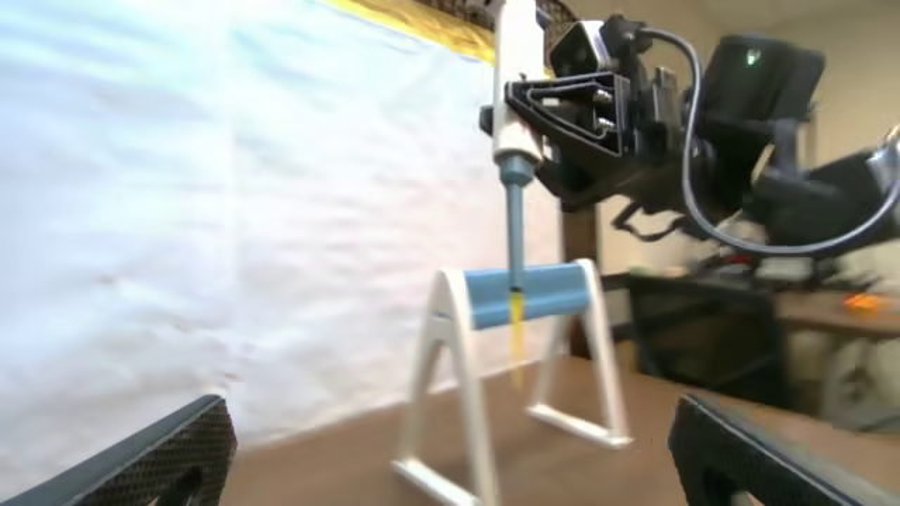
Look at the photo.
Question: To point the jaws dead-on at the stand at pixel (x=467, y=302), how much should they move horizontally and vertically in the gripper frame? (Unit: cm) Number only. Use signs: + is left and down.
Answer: (-0.6, 20.4)

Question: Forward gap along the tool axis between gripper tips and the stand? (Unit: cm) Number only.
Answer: 36.6

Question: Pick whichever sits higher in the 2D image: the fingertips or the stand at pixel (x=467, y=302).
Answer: the stand at pixel (x=467, y=302)

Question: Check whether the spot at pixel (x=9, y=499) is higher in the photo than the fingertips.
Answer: no

